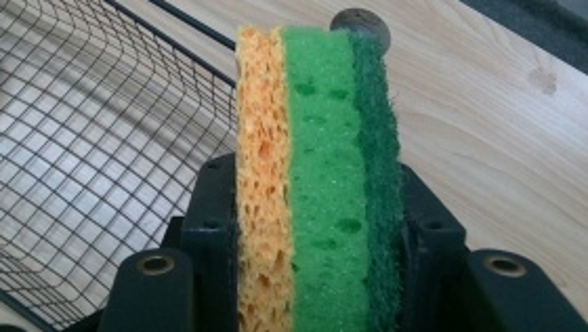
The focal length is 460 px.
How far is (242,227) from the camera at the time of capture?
3.02 inches

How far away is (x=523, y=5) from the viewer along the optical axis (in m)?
1.252

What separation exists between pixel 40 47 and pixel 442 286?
1.039ft

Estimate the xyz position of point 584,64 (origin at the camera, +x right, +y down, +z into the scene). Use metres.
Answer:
(0.745, -0.263, 1.221)

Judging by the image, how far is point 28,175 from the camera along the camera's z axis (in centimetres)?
27.2

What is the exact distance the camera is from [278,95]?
81 mm

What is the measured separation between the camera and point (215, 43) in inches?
13.03

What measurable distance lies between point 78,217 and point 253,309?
0.231 m

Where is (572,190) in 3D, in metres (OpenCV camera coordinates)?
(0.205, 0.018, 0.352)

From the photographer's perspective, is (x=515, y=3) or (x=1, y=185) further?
(x=515, y=3)

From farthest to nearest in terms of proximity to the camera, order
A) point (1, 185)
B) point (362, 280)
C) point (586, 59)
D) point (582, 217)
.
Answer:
point (586, 59), point (582, 217), point (1, 185), point (362, 280)

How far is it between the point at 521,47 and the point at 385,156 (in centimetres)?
36.9

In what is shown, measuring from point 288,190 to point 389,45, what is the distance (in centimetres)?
31.4

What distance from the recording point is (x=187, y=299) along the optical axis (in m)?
0.062

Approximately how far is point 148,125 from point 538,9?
127.5cm

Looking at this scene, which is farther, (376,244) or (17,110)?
(17,110)

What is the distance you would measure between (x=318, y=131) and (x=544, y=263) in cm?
30.7

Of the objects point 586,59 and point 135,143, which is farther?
point 586,59

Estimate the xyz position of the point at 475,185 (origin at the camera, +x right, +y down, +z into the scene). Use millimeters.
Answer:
(129, 14, 336)

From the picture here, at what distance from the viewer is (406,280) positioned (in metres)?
0.077

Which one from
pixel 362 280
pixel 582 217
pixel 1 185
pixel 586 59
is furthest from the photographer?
pixel 586 59

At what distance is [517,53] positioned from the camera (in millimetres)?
388

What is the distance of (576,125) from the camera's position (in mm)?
374
